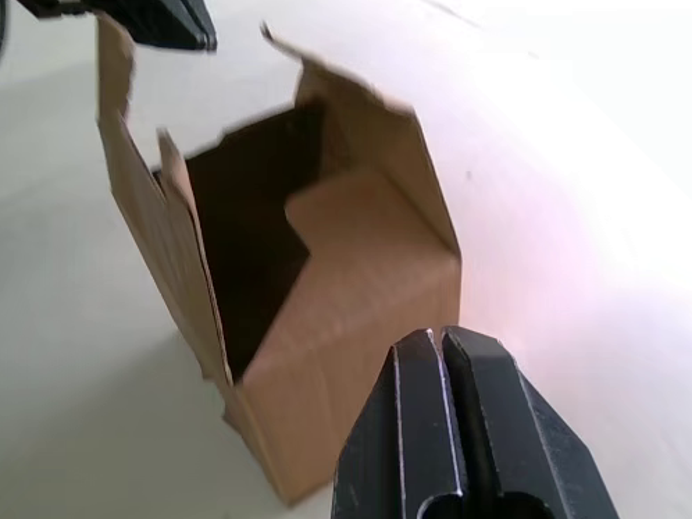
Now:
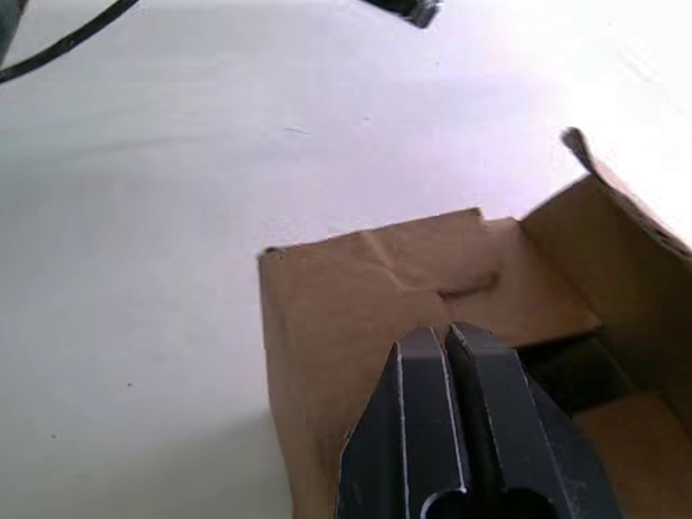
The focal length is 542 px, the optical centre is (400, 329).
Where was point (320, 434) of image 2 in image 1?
[173, 296]
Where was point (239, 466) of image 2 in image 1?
[165, 369]
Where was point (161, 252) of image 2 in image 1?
[85, 267]
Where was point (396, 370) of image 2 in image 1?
on the gripper
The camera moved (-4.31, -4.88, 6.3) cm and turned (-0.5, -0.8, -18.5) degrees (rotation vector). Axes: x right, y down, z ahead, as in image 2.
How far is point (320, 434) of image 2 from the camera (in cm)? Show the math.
Match in image 1: (173, 296)
Lens distortion: small
With the camera's turn undone = (173, 296) rotated by (0.5, 0.8, 18.5) degrees = (204, 223)
Parallax in y = 223 - 434 = -211 px
Pixels from centre = 223 - 329 = -106 px
Depth = (focal length * move down - pixels from centre * move ahead) / parallax = (542 * (-4.88) - (-106) * 6.3) / (-211) = (-2644.96 - (-667.8)) / (-211) = -1977.16 / (-211) = 9.4 cm
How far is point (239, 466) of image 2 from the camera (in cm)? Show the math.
Match in image 1: (165, 369)
Lens distortion: small
With the camera's turn undone = (165, 369) rotated by (0.5, 0.8, 18.5) degrees = (174, 289)
Parallax in y = 289 - 466 = -177 px
Pixels from centre = 289 - 329 = -40 px
Depth = (focal length * move down - pixels from centre * move ahead) / parallax = (542 * (-4.88) - (-40) * 6.3) / (-177) = (-2644.96 - (-252)) / (-177) = -2392.96 / (-177) = 13.5 cm
